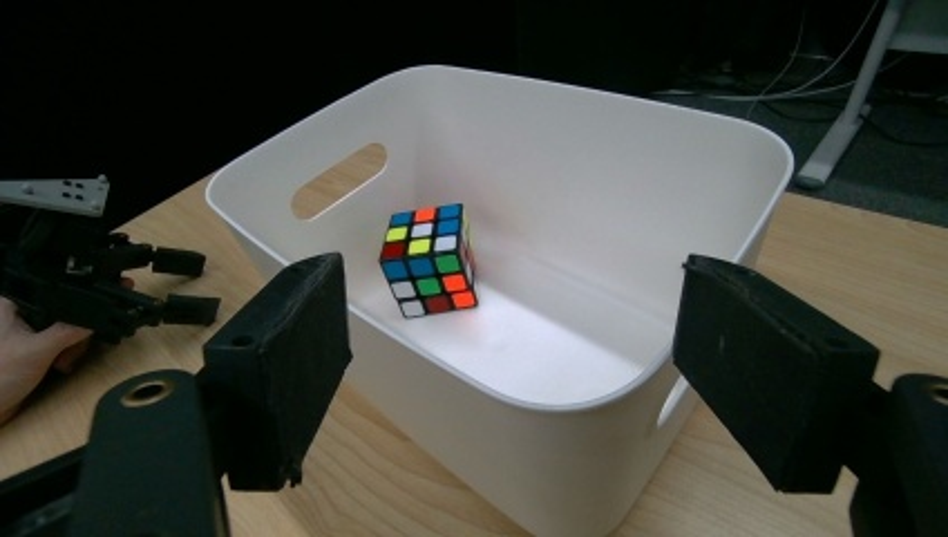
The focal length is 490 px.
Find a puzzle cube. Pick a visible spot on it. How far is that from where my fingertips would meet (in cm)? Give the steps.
Where the fingertips would meet: pixel (511, 296), depth ≈ 11.2 cm
Puzzle cube: pixel (425, 258), depth ≈ 32.7 cm
Ahead = object depth - fingertip depth = 32.7 - 11.2 = 21.5 cm
Right of the fingertips ≈ -4.0 cm
Down from the fingertips ≈ -1.3 cm
Distance = √(ahead² + right² + down²) = √(21.5² + (-4.0)² + (-1.3)²) = 21.9 cm
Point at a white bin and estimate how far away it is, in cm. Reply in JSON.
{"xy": [607, 184], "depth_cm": 30.3}
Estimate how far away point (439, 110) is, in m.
0.358
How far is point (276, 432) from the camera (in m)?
0.068
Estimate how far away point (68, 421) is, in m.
0.355
